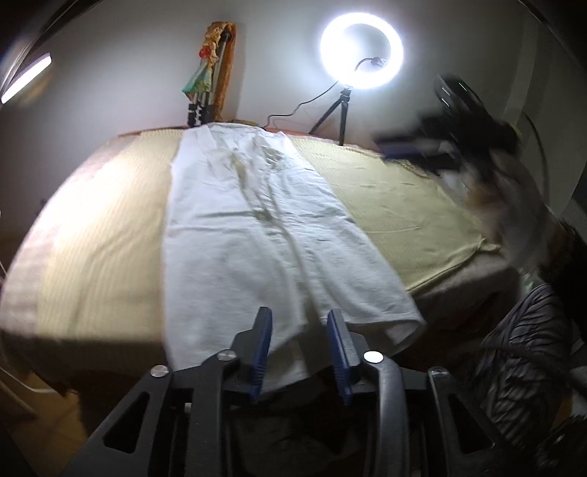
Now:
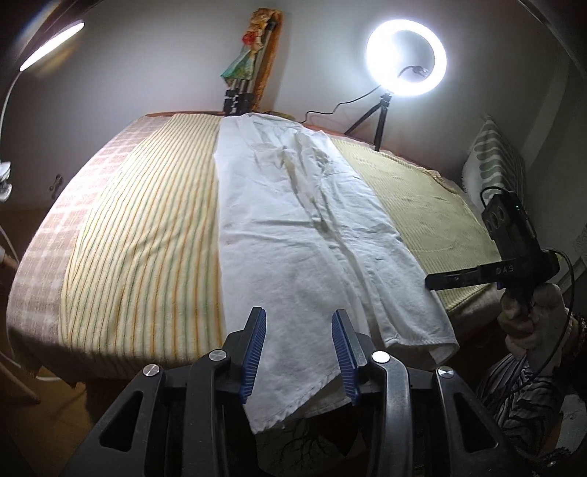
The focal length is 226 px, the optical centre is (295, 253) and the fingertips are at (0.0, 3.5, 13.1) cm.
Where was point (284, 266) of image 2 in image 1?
[216, 251]
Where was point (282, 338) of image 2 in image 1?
[209, 315]
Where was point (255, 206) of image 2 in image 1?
[200, 203]
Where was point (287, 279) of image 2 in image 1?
[217, 262]
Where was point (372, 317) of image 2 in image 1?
[309, 295]
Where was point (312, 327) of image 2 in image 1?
[240, 306]
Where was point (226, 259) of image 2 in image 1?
[167, 250]
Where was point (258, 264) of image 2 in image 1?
[193, 251]
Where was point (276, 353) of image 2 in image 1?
[203, 330]
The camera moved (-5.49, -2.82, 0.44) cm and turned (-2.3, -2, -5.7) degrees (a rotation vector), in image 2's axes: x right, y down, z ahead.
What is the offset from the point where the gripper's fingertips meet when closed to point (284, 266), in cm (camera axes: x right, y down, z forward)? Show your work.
Same point in image 1: (216, 251)
Lens distortion: small
Without the rotation = (216, 251) rotated by (2.3, 2, 5.7) degrees = (226, 235)
Shift in x = 226 − 284 = -58 px
Pixels from centre = 226 − 295 = -69 px
Depth = (focal length × move right − pixels from centre × move ahead) ÷ shift = (226 × (-5.49) − (-69) × 0.44) ÷ (-58) = (-1240.74 − (-30.36)) ÷ (-58) = -1210.38 ÷ (-58) = 20.9 cm
Right of the camera = (x − centre x) × depth ÷ focal length = (284 − 295) × 20.9 ÷ 226 = -1.0 cm
Down from the camera = (y − centre y) × depth ÷ focal length = (266 − 253) × 20.9 ÷ 226 = 1.2 cm
From the fingertips = (right, down, depth) − fingertips = (-1.0, 1.2, 20.9) − (0.0, 3.5, 13.1) = (-1.0, -2.3, 7.8) cm
Would closing now pinch that exact spot? no
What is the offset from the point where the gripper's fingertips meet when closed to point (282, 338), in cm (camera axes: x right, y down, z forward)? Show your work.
Same point in image 1: (209, 315)
Lens distortion: too large to triangulate
Estimated depth ≈ 15.7 cm
Right of the camera ≈ -1.0 cm
Down from the camera ≈ 6.2 cm
From the fingertips = (right, down, depth) − fingertips = (-1.0, 6.2, 15.7) − (0.0, 3.5, 13.1) = (-1.0, 2.7, 2.6) cm
Would closing now pinch that exact spot? no
